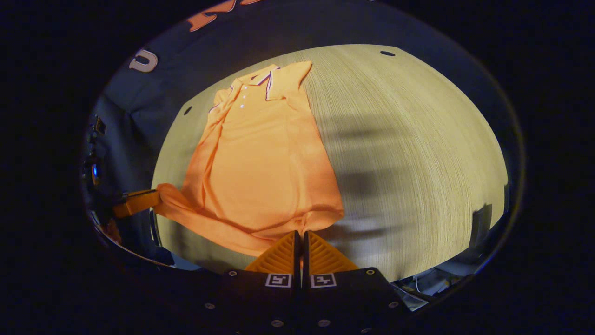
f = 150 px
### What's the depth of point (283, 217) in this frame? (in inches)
Roughly 7.2 in

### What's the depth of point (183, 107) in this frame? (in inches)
Roughly 20.6 in

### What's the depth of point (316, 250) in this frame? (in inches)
Roughly 4.2 in

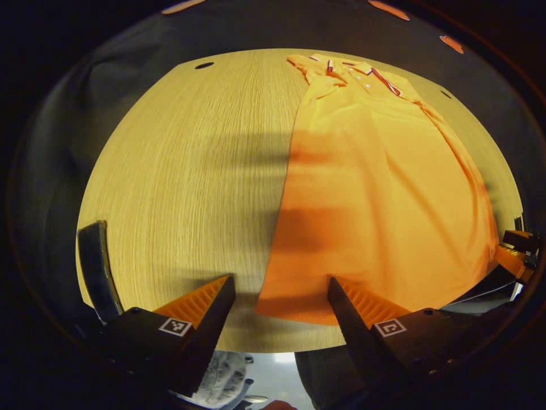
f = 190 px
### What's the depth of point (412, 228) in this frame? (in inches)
Roughly 5.7 in

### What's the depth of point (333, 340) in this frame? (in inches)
Roughly 4.6 in

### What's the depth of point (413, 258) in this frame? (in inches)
Roughly 5.3 in

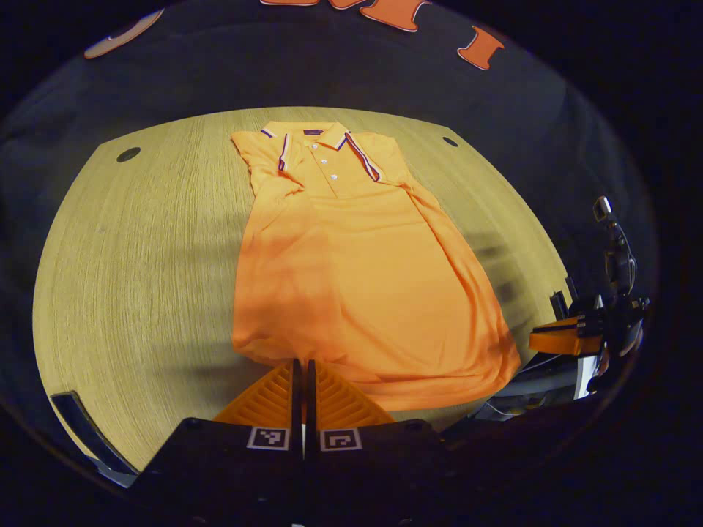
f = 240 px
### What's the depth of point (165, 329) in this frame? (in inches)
Roughly 6.7 in

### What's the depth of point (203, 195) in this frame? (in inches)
Roughly 10.4 in

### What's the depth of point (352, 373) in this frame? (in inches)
Roughly 7.9 in

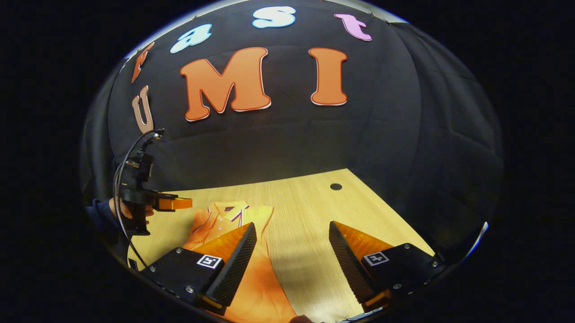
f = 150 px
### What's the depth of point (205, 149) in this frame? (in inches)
Roughly 20.9 in

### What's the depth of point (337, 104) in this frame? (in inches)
Roughly 19.7 in

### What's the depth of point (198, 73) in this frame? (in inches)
Roughly 13.6 in

